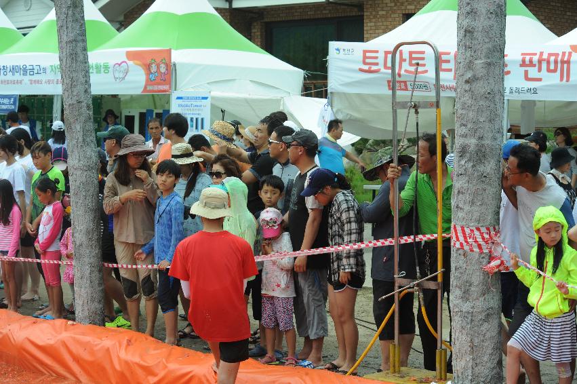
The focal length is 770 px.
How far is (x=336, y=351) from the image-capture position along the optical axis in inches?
281

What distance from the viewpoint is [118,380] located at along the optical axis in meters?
6.02

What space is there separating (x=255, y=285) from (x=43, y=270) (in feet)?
9.17

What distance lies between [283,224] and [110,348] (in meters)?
1.77

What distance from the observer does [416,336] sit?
7.65 meters

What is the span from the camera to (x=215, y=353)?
5.37 meters

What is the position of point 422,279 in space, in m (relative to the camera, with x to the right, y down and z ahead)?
(0.93, 0.61, 5.41)

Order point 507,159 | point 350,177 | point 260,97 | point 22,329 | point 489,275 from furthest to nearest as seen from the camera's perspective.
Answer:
1. point 350,177
2. point 260,97
3. point 22,329
4. point 507,159
5. point 489,275

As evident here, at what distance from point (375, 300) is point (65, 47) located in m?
3.48

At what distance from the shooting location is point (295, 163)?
259 inches

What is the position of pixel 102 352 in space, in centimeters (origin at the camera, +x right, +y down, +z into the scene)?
(-150, 129, 621)

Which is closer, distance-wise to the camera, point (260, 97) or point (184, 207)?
point (184, 207)

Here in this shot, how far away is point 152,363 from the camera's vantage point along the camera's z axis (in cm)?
588

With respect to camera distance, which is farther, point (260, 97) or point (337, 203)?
point (260, 97)

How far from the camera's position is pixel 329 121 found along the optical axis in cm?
1033

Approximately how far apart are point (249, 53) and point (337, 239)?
9.02 m

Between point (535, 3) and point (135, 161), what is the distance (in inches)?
547

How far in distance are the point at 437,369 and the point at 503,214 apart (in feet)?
4.76

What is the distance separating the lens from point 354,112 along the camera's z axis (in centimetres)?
1170

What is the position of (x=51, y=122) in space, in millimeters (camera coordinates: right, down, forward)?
(-5668, -1660, 18469)

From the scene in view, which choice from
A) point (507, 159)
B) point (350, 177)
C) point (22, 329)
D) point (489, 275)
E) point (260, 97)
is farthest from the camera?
point (350, 177)

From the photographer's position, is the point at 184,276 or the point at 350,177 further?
the point at 350,177

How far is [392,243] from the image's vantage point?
570cm
